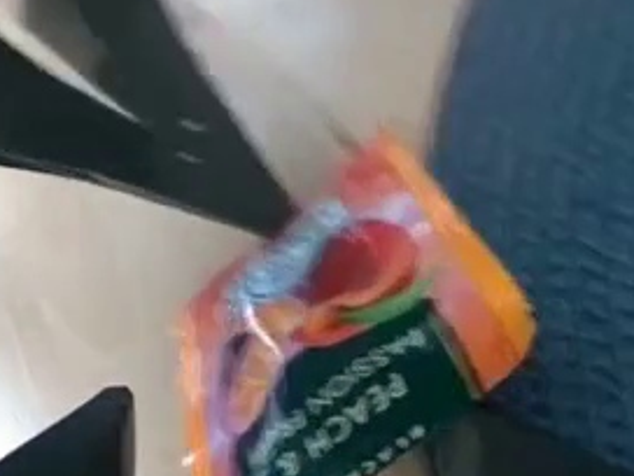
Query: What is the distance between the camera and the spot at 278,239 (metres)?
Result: Approximately 0.15 metres.
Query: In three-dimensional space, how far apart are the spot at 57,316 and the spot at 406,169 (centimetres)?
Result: Looks like 11 centimetres.
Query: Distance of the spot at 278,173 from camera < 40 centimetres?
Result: Yes
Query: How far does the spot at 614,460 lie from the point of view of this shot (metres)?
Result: 0.11 metres from the camera.
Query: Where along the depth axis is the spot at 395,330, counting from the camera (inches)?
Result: Depth: 5 inches.
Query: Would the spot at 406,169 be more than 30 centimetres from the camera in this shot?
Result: No
